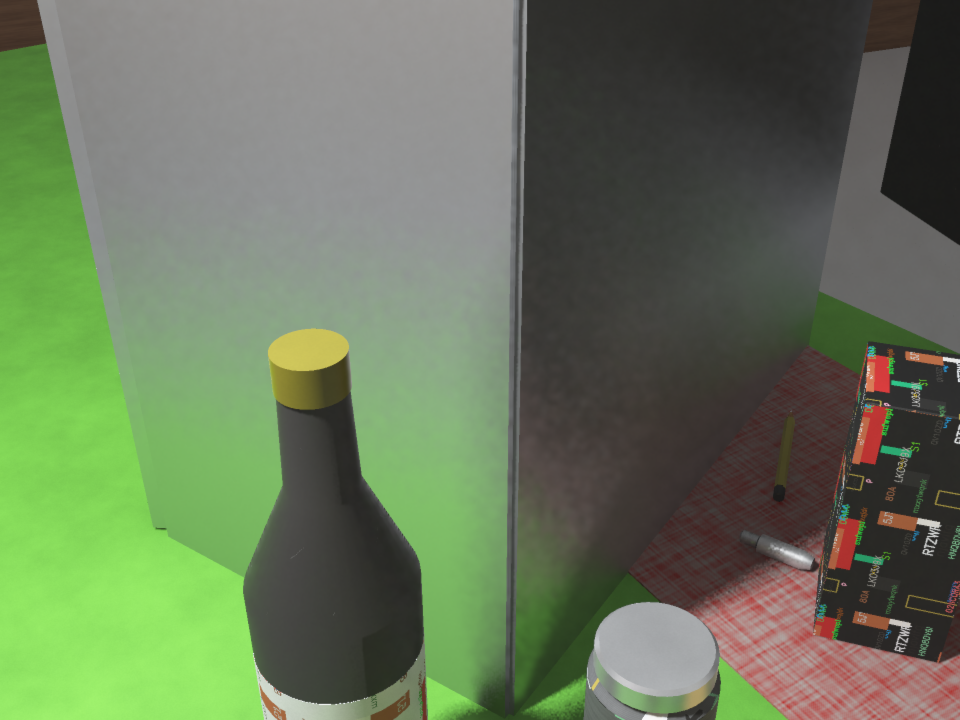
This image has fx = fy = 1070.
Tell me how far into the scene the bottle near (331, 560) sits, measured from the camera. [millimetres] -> approximately 424 millimetres
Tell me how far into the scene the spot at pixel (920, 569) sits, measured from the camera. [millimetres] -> approximately 626 millimetres
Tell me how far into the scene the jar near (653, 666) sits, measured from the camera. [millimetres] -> approximately 484 millimetres
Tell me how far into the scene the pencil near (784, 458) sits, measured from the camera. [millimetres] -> approximately 818 millimetres
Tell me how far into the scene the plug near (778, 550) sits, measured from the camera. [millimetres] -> approximately 727 millimetres
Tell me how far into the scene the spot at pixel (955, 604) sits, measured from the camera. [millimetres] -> approximately 630 millimetres
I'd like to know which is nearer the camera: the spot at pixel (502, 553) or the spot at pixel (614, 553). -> the spot at pixel (502, 553)
